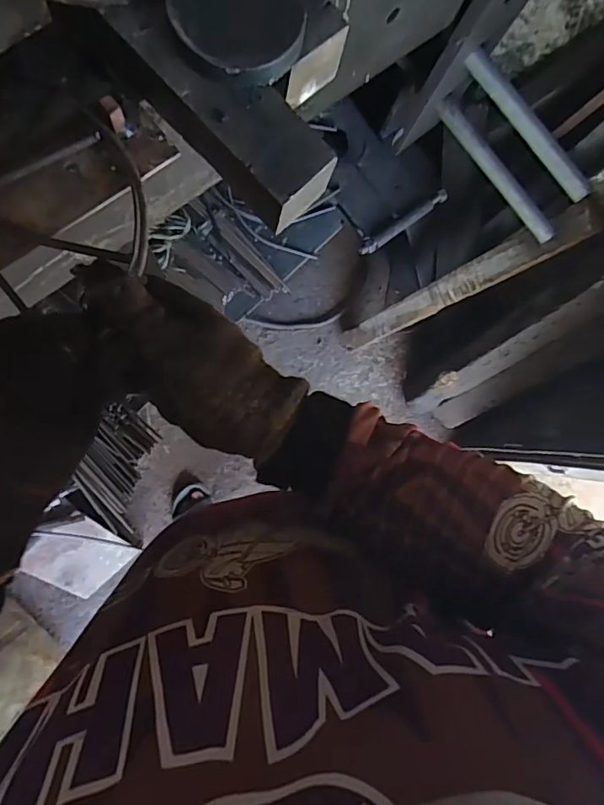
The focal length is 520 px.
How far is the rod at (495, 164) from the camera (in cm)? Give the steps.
Edge pixels: (441, 103), (550, 240)
Physical span ~ 25.7 cm
Span in the image = sqrt((550 - 441)**2 + (240 - 103)**2) = 175 px
Depth = focal length * physical span / span in the image = 520 * 25.7 / 175 = 76.4 cm
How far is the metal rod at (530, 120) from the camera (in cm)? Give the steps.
Edge pixels: (470, 53), (585, 197)
Physical span ~ 23.6 cm
Span in the image = sqrt((585 - 470)**2 + (197 - 53)**2) = 184 px
Depth = focal length * physical span / span in the image = 520 * 23.6 / 184 = 66.7 cm
